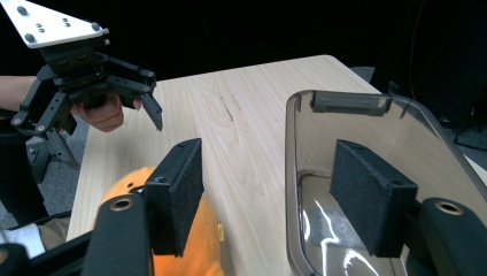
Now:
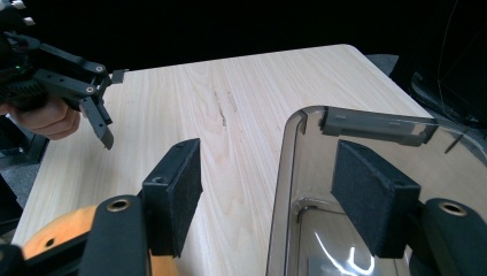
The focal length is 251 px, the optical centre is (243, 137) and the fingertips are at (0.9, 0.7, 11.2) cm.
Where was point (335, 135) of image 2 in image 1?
[322, 112]
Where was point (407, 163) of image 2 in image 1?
[376, 132]
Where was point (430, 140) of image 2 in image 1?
[389, 110]
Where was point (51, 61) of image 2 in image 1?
[115, 70]
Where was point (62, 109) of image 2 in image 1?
[116, 106]
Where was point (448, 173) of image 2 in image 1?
[402, 136]
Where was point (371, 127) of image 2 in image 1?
[347, 104]
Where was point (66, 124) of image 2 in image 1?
[117, 119]
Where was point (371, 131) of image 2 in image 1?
[347, 107]
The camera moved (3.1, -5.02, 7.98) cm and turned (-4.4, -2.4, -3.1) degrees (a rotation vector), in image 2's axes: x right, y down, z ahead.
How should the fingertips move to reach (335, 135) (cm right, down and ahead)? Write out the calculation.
Match in image 1: (322, 112)
Lens distortion: small
Corrected for the turn = (322, 112) rotated by (4.4, 2.4, 3.1) degrees = (336, 97)
Shift in y = 97 - 135 = -38 px
Pixels from centre = 97 - 137 = -40 px
Depth = (focal length * move down - pixels from centre * move ahead) / shift = (251 * (-5.02) - (-40) * 7.98) / (-38) = (-1260.02 - (-319.2)) / (-38) = -940.82 / (-38) = 24.8 cm
Right of the camera ≈ 9.2 cm
Down from the camera ≈ -0.3 cm
From the fingertips = (right, down, depth) - fingertips = (9.2, -0.3, 24.8) - (0.9, 0.7, 11.2) = (8.3, -1.0, 13.6) cm
Would closing now pinch that exact spot? no
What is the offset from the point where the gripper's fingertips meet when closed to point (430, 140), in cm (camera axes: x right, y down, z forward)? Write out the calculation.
Match in image 1: (389, 110)
Lens distortion: small
Corrected for the turn = (389, 110) rotated by (4.4, 2.4, 3.1) degrees = (407, 98)
Shift in y = 98 - 140 = -42 px
Pixels from centre = 98 - 137 = -39 px
Depth = (focal length * move down - pixels from centre * move ahead) / shift = (251 * (-5.02) - (-39) * 7.98) / (-42) = (-1260.02 - (-311.22)) / (-42) = -948.8 / (-42) = 22.6 cm
Right of the camera ≈ 17.0 cm
Down from the camera ≈ 0.3 cm
From the fingertips = (right, down, depth) - fingertips = (17.0, 0.3, 22.6) - (0.9, 0.7, 11.2) = (16.1, -0.4, 11.4) cm
Would closing now pinch that exact spot? no
